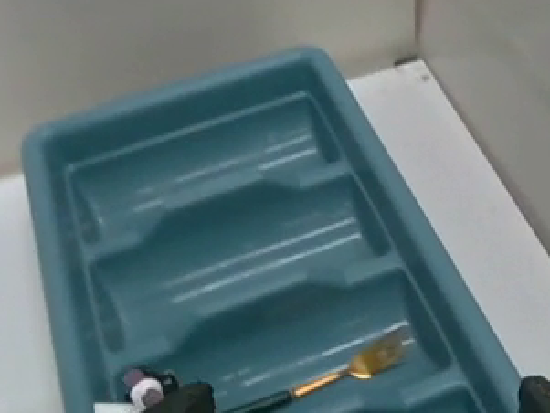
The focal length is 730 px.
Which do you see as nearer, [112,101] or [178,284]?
[178,284]

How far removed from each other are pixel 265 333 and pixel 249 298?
0.039 metres

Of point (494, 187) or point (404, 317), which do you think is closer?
point (404, 317)

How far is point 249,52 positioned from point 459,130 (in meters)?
0.238

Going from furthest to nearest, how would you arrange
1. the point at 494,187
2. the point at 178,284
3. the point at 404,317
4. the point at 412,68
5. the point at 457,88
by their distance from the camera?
the point at 412,68 > the point at 457,88 > the point at 494,187 > the point at 178,284 > the point at 404,317

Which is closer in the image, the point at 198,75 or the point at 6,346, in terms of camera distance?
the point at 6,346

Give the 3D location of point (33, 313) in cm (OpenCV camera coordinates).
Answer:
(-21.7, 9.9, 69.0)

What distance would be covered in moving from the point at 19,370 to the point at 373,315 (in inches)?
12.26

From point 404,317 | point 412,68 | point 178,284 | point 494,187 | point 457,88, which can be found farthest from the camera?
point 412,68

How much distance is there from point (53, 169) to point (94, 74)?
126 mm

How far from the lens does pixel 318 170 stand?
2.228 feet

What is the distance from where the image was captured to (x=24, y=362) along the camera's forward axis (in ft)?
2.150

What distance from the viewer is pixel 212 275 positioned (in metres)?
0.659

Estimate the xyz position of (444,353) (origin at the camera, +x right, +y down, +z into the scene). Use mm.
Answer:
(130, 112, 536)

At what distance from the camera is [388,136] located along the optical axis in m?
0.772

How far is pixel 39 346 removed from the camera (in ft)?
2.179

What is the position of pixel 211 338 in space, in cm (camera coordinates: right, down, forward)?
(-5.0, 10.5, 57.7)

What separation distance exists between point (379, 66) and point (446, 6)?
0.136 m

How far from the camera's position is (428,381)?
0.517 metres

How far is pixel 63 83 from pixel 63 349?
0.323 metres

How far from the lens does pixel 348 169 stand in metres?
0.671

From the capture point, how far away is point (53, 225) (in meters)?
0.632

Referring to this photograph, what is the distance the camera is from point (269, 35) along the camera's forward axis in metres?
0.797
